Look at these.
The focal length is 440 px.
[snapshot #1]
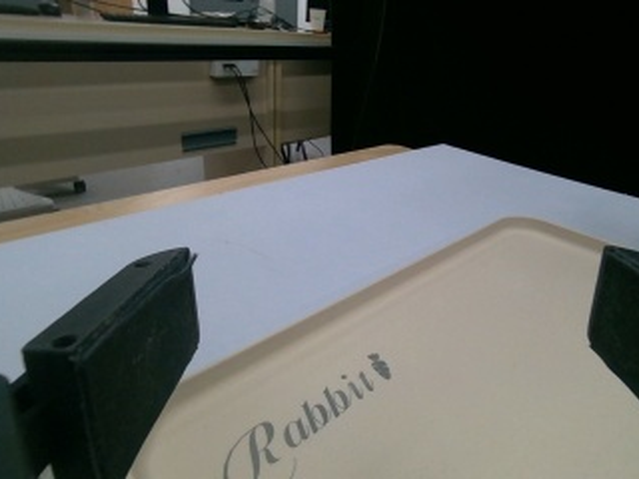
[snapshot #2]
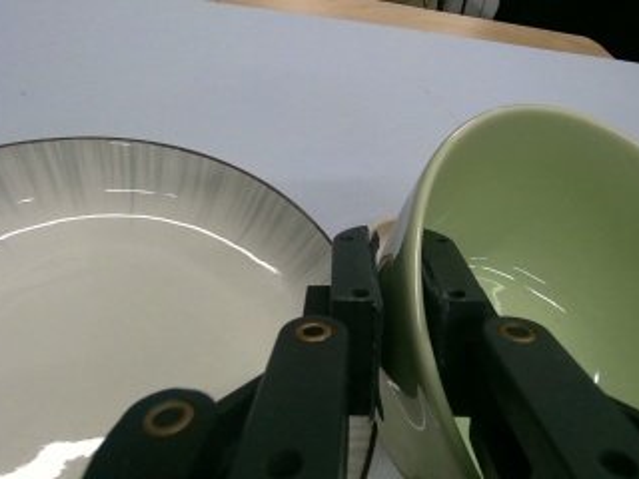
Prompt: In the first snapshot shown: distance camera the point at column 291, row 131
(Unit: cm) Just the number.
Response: 166.4

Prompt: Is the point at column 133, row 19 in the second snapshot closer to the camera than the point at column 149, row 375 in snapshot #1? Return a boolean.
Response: False

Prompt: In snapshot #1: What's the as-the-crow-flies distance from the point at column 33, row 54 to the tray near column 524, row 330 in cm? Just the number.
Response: 102.9

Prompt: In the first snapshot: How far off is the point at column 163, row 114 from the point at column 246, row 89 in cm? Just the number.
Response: 29.1

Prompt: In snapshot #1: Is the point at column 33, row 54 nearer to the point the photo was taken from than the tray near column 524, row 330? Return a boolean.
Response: False

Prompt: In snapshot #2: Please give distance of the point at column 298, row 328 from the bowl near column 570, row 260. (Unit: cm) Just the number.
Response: 10.7

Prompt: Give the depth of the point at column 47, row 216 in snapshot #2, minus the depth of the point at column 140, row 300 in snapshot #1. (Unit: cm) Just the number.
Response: 10.0

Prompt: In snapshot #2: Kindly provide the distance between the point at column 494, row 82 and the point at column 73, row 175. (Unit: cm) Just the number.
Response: 35.8

